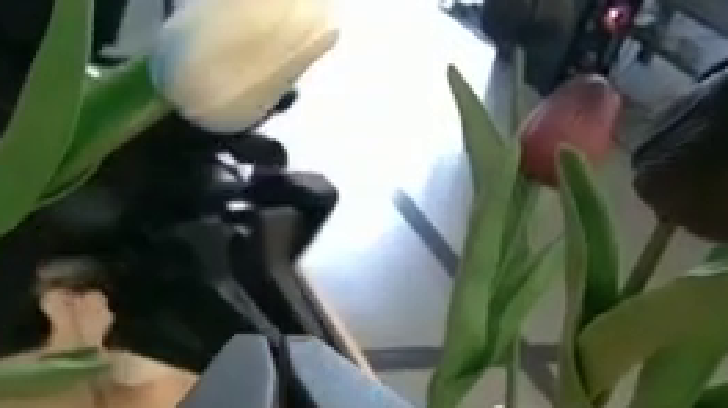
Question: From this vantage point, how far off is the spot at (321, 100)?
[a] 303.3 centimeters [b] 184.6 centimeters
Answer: [a]

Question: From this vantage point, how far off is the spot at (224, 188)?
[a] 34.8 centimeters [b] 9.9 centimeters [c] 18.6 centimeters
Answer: [a]

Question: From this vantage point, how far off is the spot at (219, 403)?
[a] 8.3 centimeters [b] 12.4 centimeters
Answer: [a]

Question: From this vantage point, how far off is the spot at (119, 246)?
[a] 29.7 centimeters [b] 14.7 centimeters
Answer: [a]

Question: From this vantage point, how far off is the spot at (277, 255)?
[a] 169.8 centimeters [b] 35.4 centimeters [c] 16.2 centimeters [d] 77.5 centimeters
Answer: [b]

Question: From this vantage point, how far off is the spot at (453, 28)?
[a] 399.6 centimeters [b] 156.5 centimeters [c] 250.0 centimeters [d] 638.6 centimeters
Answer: [a]

